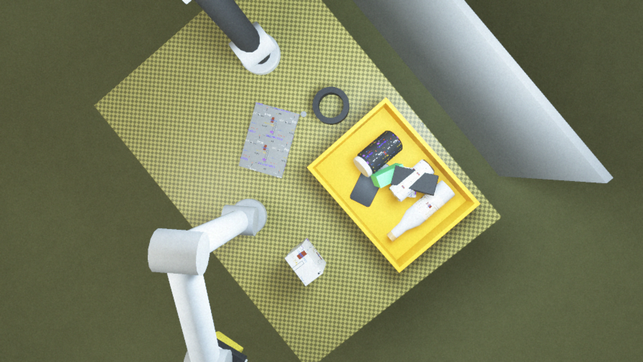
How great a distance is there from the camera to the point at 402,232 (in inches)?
59.55

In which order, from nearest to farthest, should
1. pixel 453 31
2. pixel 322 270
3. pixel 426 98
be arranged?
pixel 453 31 → pixel 322 270 → pixel 426 98

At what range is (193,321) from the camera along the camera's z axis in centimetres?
103.1

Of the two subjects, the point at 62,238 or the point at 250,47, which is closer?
the point at 250,47

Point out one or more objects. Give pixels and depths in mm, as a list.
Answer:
- jar [378, 153]: 1461 mm
- box [306, 261]: 1421 mm
- can [410, 179]: 1434 mm

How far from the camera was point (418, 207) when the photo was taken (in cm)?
149.2

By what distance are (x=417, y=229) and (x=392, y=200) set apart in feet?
0.383

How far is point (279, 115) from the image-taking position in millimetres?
1563

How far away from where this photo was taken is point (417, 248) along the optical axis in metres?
1.482

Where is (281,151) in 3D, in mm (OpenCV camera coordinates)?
(-124, -92, 1566)

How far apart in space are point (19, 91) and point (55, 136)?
0.854 feet

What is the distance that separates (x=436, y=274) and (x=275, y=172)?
0.965 meters

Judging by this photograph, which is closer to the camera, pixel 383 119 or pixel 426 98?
pixel 383 119

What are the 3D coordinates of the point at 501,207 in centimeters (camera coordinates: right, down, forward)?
(76.1, 11.0, 212.8)

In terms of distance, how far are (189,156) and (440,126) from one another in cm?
107.7

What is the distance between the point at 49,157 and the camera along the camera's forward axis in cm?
227.2

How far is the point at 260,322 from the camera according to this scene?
222.0cm

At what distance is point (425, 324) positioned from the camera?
2166 mm
